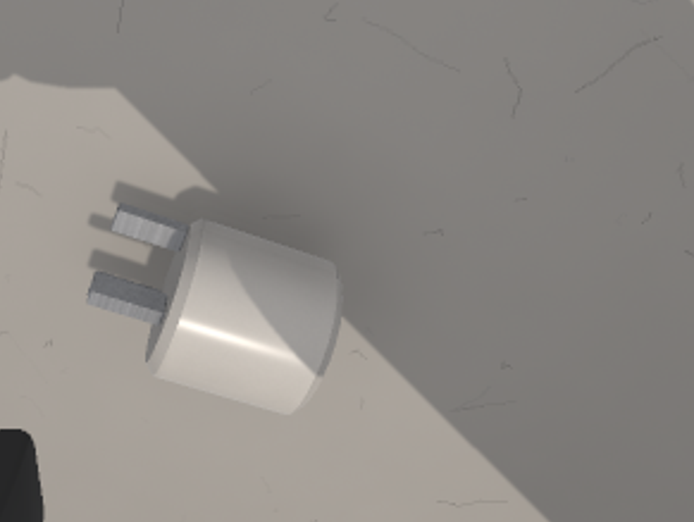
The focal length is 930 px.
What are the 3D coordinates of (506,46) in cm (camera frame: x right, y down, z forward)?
(3.8, -5.2, 22.6)

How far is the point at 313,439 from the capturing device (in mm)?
292

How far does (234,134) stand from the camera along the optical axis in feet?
0.769

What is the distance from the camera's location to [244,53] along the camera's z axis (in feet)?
0.732

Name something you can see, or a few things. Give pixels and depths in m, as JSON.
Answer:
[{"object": "charger", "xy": [230, 311], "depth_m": 0.218}]

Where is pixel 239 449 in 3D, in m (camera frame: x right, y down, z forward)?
(-0.034, 0.059, 0.293)

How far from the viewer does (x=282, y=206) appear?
0.247 metres

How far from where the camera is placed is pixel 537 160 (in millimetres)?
244

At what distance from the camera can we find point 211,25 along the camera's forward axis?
0.717 ft

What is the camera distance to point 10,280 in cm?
25.4

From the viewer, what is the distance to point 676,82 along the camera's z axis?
23.4 centimetres
